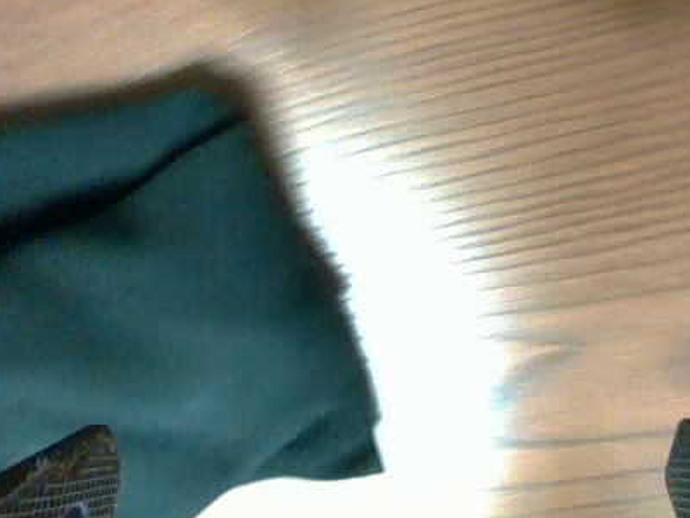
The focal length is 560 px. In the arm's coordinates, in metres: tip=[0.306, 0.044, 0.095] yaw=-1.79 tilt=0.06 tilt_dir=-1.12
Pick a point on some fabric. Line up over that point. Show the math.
Fabric: at (88, 284)
Where the gripper would land: (374, 246)
Gap right in the picture ~ -0.100 m
Gap up in the picture ~ -0.012 m
Picture right, in the arm's axes = (cos(yaw), sin(yaw)) = (cos(-1.79), sin(-1.79)) = (-0.217, -0.976)
Picture up, in the arm's axes = (-sin(yaw), cos(yaw)) = (0.976, -0.217)
Move = gap right * picture right + gap up * picture up = -0.100 * (-0.217, -0.976) + (-0.012) * (0.976, -0.217) = (0.010, 0.100) m
Target = tip + move = (0.306, 0.044) + (0.010, 0.100) = (0.316, 0.144) m
Distance to move = sqrt(0.010**2 + 0.100**2) = 0.100 m
Lined up before the move (within 0.02 m)? 0.100 >= 0.02, so no
